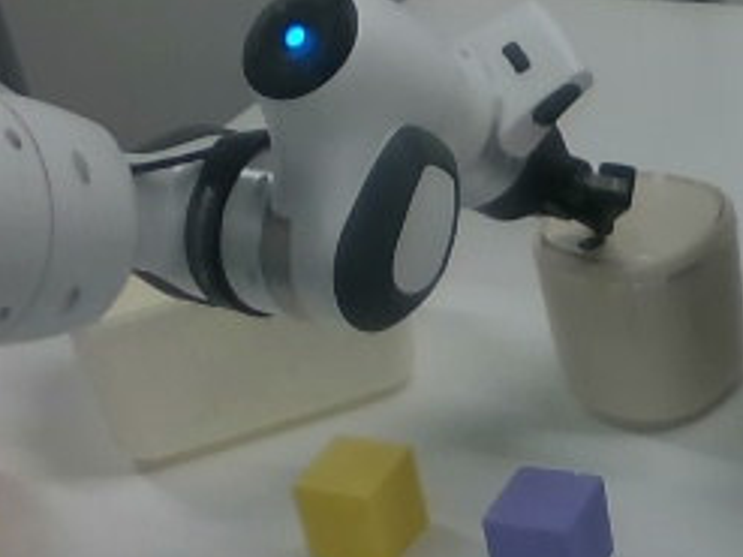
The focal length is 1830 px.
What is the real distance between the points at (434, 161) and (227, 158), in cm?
11.7
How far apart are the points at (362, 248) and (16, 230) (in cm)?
24.2
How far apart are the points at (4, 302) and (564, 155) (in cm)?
44.8
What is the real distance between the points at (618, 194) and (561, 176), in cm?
4.6
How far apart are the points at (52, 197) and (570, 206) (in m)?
0.47
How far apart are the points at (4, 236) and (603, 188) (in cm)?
48.6
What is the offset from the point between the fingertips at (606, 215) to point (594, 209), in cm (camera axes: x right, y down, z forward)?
-0.7, 0.1, -5.2
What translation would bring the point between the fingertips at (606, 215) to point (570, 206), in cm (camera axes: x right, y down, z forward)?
-2.1, 0.3, -8.3
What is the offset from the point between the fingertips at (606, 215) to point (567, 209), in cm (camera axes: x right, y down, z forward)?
-2.3, 0.5, -8.7
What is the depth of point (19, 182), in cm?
73.6
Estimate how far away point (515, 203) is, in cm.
111.1
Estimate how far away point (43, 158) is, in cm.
75.2
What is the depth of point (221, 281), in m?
1.00
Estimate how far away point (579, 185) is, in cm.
114.1
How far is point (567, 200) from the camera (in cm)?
117.3
